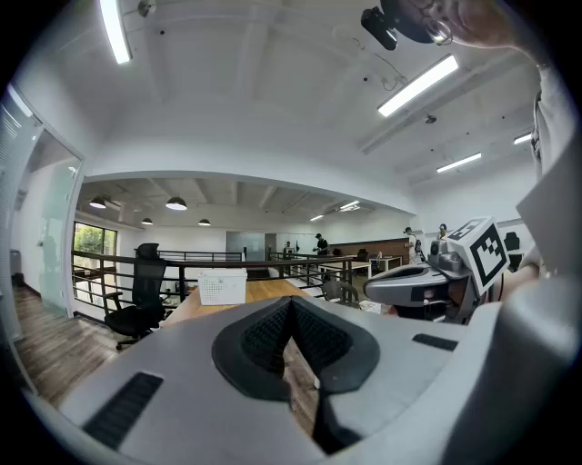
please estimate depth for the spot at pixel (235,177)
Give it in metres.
The depth is 1.8 metres.

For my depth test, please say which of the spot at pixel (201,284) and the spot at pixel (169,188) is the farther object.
The spot at pixel (169,188) is deeper.

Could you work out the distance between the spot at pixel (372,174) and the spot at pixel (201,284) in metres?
About 3.7 metres, straight-line.

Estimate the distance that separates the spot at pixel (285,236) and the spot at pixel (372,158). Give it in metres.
Approximately 5.2 metres.

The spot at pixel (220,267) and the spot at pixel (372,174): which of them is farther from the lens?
That's the spot at pixel (372,174).

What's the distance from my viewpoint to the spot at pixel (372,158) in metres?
The depth is 2.9 metres.

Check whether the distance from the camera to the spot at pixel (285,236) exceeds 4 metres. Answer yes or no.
Yes

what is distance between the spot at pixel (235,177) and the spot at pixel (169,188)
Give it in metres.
5.0 metres or so.

